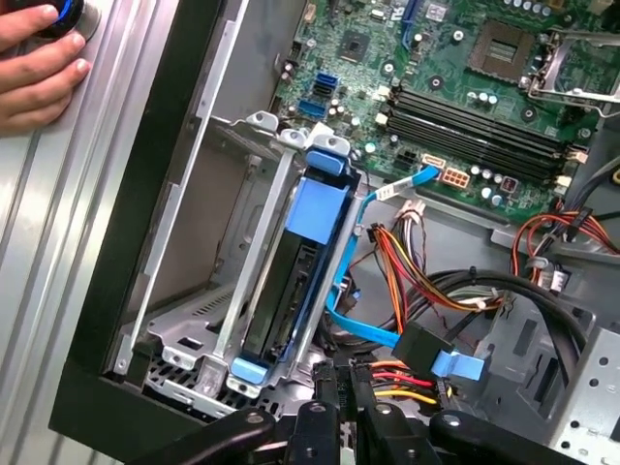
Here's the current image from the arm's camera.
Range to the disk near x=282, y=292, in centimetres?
approximately 19.0 centimetres
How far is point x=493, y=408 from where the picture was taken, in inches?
approximately 11.7 inches
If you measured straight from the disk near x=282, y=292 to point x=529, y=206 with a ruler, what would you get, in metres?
approximately 0.226 metres
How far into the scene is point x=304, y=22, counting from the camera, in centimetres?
approximately 31.9 centimetres
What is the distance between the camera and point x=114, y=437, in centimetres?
approximately 18.2 centimetres
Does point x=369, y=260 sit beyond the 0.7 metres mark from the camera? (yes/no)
no
